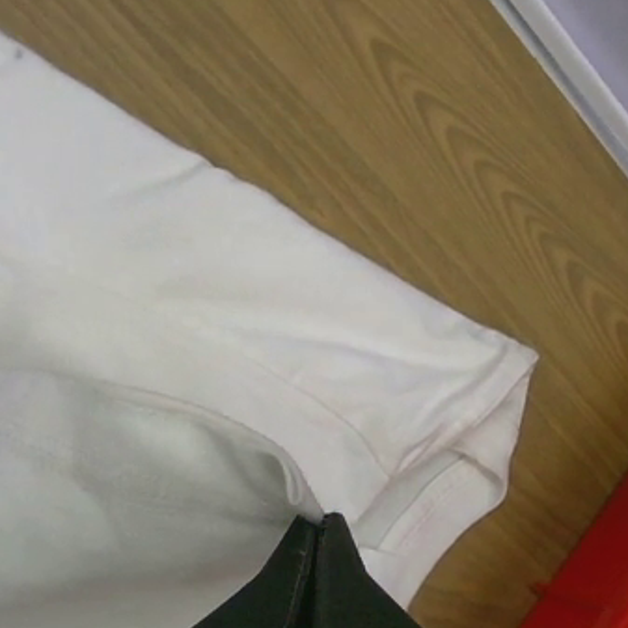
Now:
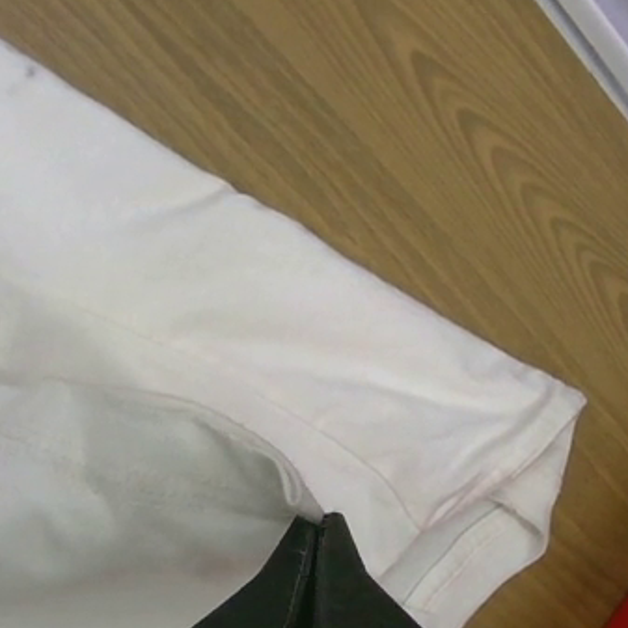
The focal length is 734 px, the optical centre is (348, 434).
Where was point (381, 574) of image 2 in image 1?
[358, 526]
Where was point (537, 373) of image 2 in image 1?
[493, 333]
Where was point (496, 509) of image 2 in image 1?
[459, 460]
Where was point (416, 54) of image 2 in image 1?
[375, 41]
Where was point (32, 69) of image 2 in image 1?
[19, 52]
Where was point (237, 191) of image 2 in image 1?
[213, 165]
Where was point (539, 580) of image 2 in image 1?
[500, 525]
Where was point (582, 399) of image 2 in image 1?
[534, 356]
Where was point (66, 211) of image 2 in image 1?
[54, 184]
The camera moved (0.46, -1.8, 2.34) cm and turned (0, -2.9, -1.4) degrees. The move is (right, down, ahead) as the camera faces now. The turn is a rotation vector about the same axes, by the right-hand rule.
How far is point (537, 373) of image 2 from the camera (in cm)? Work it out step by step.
Same point in image 1: (493, 333)
Lens distortion: small
Without the rotation = (493, 333) rotated by (0, 2.9, 1.4) degrees = (534, 336)
Disparity in y = 336 - 373 = -37 px
Pixels from centre = 336 - 434 = -98 px
Depth = (focal length × move down - pixels from centre × move ahead) / disparity = (734 × (-1.8) - (-98) × 2.34) / (-37) = (-1321.2 - (-229.32)) / (-37) = -1091.88 / (-37) = 29.5 cm
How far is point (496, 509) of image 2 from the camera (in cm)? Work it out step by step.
Same point in image 1: (459, 460)
Lens distortion: small
Without the rotation = (459, 460) rotated by (0, 2.9, 1.4) degrees = (497, 463)
Disparity in y = 463 - 509 = -46 px
Pixels from centre = 463 - 434 = 29 px
Depth = (focal length × move down - pixels from centre × move ahead) / disparity = (734 × (-1.8) - 29 × 2.34) / (-46) = (-1321.2 - 67.86) / (-46) = -1389.06 / (-46) = 30.2 cm
